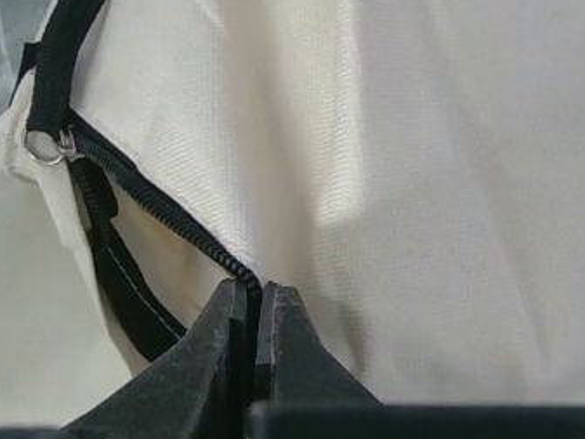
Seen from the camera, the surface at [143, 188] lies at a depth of 0.171 m.
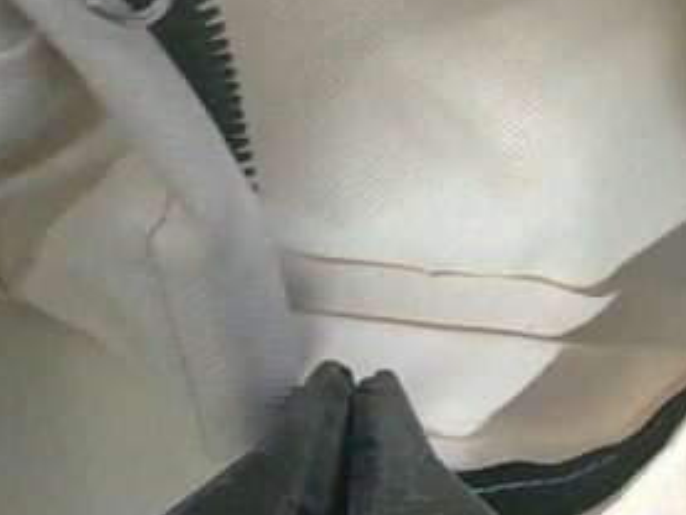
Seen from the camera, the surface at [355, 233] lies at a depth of 0.185 m.
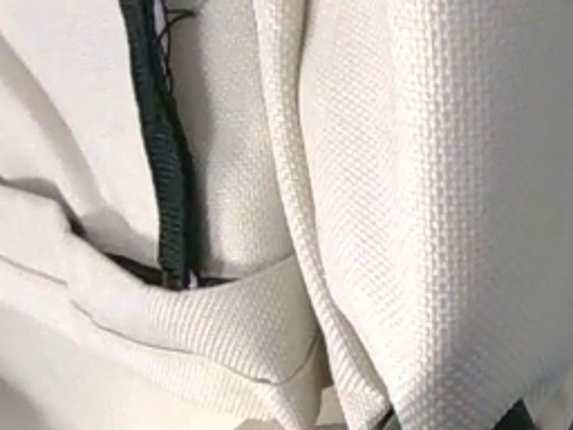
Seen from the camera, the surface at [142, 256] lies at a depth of 0.199 m.
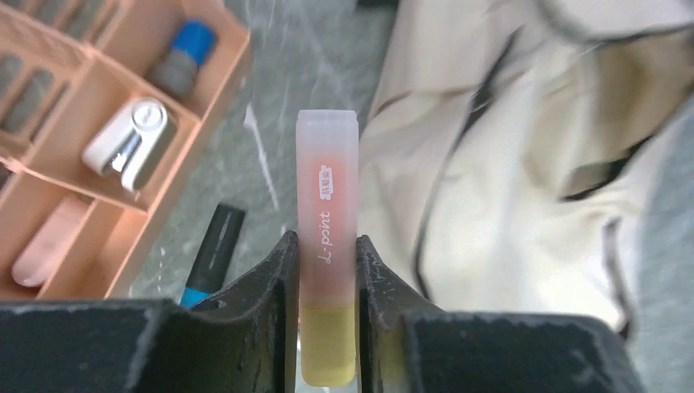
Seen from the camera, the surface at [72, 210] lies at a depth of 0.243 m.
